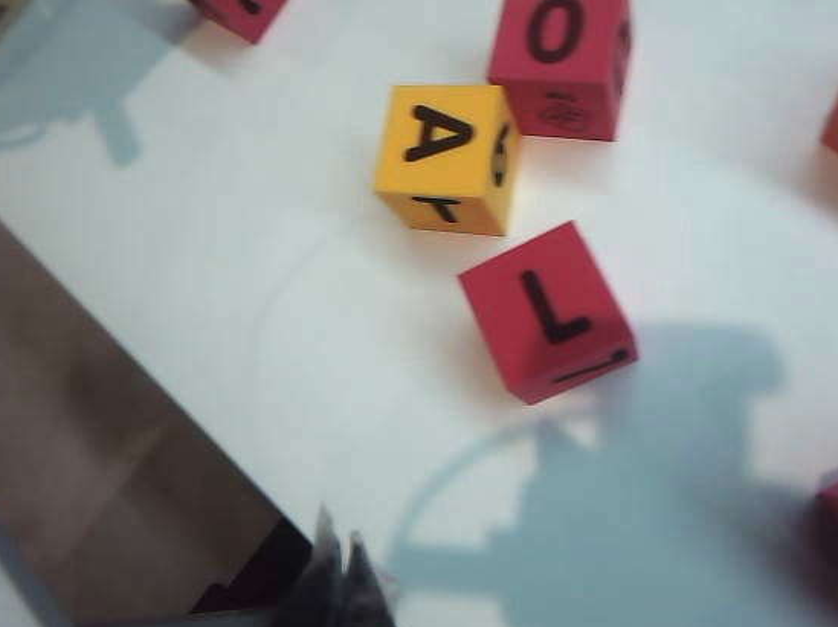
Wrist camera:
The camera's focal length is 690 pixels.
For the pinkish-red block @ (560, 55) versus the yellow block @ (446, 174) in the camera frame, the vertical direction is up.
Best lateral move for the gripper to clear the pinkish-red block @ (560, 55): left.
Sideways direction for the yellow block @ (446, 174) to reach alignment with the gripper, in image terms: left.
